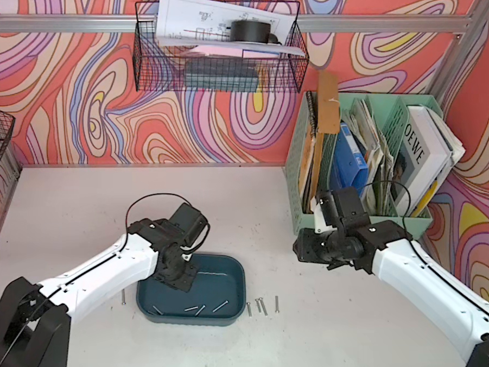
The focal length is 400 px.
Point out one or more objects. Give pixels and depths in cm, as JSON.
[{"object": "brown cardboard folder", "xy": [328, 96], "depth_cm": 89.1}, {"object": "white book in organizer", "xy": [430, 152], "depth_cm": 88.9}, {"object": "aluminium rear cross bar", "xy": [426, 21], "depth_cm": 93.2}, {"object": "white paper sheets in basket", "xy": [192, 26], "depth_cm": 88.2}]
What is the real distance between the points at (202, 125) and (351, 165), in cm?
43.2
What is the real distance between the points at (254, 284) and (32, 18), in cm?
81.5
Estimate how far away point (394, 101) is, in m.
1.02
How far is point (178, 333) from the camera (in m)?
0.90
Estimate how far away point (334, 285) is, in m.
0.97
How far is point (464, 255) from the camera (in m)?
0.96
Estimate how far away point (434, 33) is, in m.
0.95
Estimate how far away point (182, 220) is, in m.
0.70
